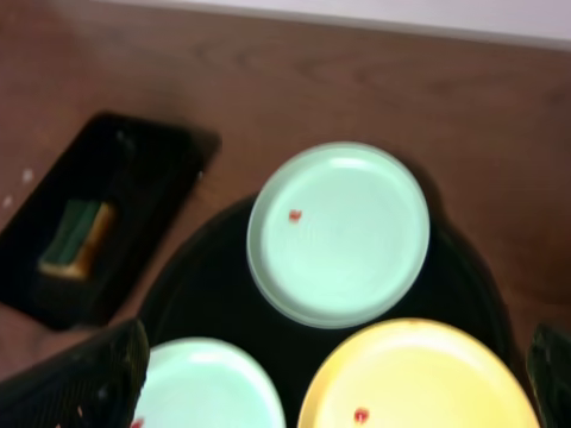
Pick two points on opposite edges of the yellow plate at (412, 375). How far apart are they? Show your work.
Real size ≈ 15.7 cm
Edge pixels: (317, 373), (510, 373)
Size in pixels = 510 − 317 = 193 px
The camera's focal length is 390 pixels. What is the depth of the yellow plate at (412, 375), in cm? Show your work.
Depth = focal length × real size ÷ size in pixels = 390 × 15.7 ÷ 193 = 31.7 cm
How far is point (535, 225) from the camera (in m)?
0.38
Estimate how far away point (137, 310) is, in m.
0.42
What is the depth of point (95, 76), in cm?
63.9
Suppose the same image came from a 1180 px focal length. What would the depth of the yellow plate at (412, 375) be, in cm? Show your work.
Depth = focal length × real size ÷ size in pixels = 1180 × 15.7 ÷ 193 = 96.0 cm
